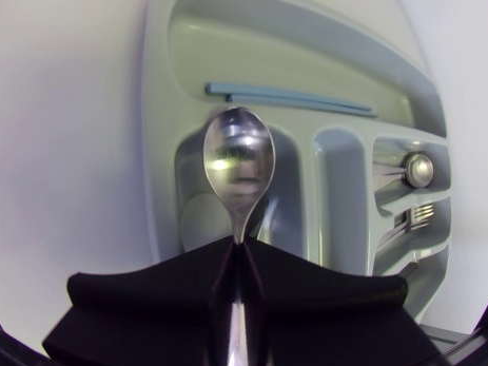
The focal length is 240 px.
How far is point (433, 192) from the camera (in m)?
0.21
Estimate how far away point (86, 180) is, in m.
0.10
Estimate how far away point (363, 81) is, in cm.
21.4
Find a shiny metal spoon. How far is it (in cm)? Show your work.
Location: (237, 138)
Edge pixels: (207, 176), (272, 176)
Span in pixels = 272 - 207 = 65 px
Actual span: about 2.6 cm
Depth = focal length * actual span / span in pixels = 240 * 2.6 / 65 = 9.6 cm
